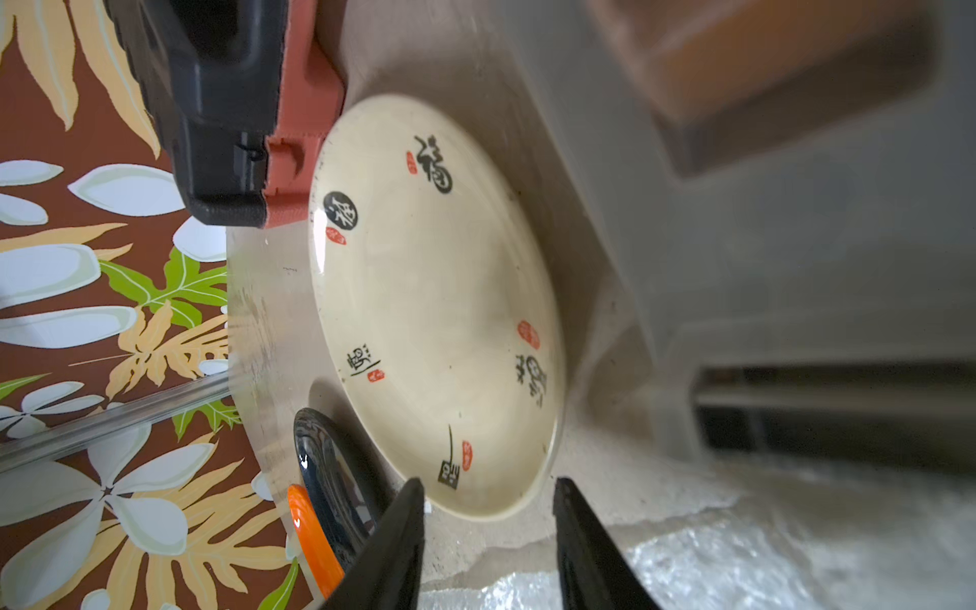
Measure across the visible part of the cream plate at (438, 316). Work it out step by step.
Real size: about 14.0 cm
Edges: (366, 100), (507, 515)
Apparent size = sqrt((507 - 366)^2 + (515 - 100)^2) = 438 px
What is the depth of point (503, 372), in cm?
12.3
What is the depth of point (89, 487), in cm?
55.0
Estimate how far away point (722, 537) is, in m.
0.088
